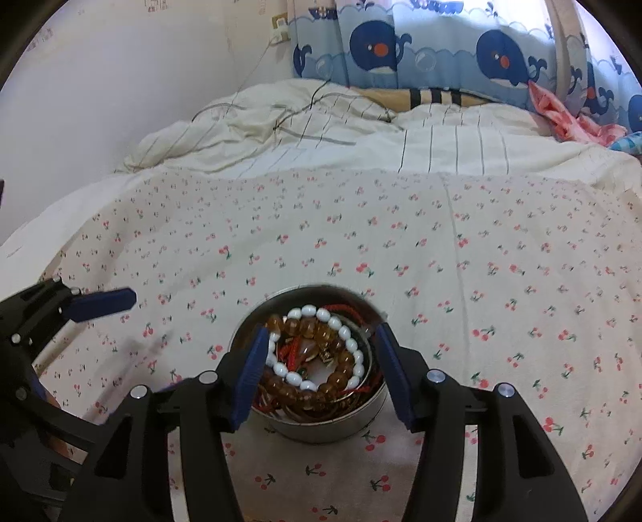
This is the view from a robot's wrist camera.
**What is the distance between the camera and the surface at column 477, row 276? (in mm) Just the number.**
192

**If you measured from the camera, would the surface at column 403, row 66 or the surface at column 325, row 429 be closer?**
surface at column 325, row 429

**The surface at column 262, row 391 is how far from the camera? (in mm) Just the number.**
126

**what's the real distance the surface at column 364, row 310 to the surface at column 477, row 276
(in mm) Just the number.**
120

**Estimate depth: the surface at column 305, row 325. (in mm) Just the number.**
161

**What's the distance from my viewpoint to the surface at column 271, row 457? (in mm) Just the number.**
118

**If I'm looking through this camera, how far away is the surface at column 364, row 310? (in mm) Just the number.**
156

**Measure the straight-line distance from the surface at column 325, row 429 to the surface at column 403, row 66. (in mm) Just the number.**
999

